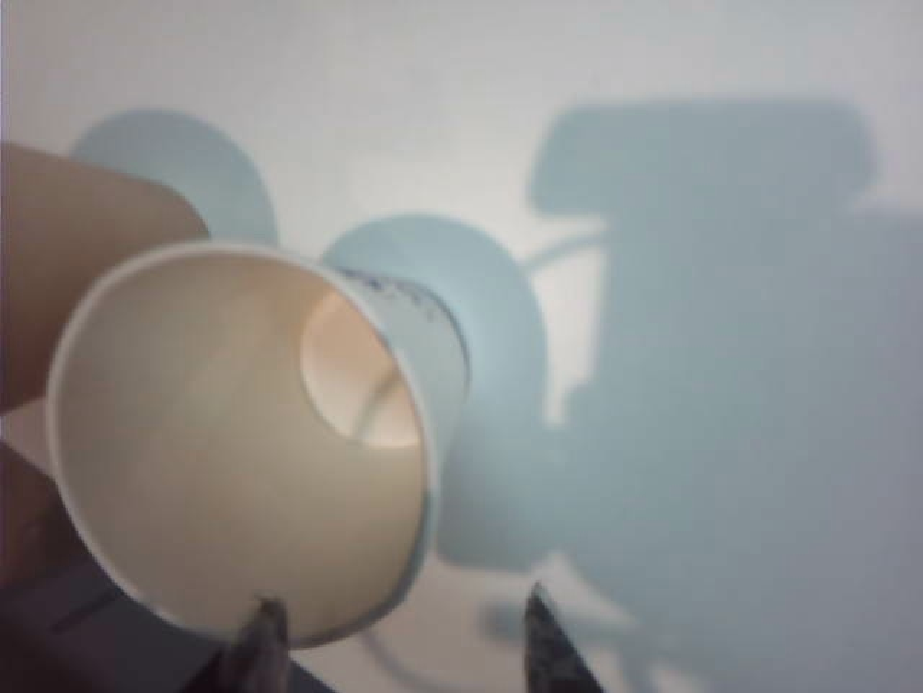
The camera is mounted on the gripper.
(1) Check whether the white logo cup lies right of the TCP.
Solution: No.
